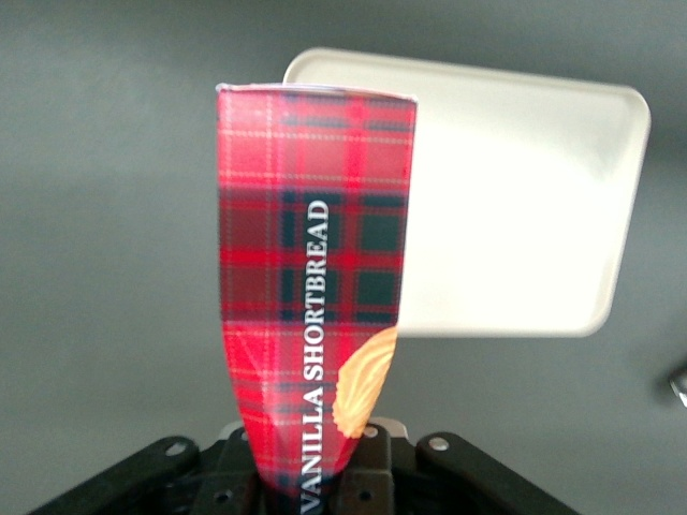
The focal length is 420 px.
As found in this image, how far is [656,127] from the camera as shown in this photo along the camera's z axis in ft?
1.445

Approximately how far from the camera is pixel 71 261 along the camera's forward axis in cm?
37.6

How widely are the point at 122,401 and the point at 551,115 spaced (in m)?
0.518

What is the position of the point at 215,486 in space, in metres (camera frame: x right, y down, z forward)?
(-0.028, 0.048, 0.088)

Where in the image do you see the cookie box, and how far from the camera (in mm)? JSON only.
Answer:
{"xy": [311, 268], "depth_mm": 85}

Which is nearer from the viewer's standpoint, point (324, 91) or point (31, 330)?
point (324, 91)

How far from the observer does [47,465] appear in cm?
41.1

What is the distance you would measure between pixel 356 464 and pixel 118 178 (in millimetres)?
362

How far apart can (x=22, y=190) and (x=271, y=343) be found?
387mm

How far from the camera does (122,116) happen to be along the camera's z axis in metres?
0.359

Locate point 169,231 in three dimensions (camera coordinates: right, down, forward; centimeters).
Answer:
(-16.5, -3.0, 38.6)

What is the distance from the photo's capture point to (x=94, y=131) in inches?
14.09

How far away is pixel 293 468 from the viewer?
0.301ft

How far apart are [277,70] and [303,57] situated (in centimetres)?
2.6

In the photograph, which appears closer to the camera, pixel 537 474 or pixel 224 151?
pixel 224 151

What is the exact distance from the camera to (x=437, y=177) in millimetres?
418

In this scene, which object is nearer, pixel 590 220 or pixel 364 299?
pixel 364 299

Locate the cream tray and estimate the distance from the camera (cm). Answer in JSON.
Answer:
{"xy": [516, 205], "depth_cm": 43.7}

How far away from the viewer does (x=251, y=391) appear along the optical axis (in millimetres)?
89
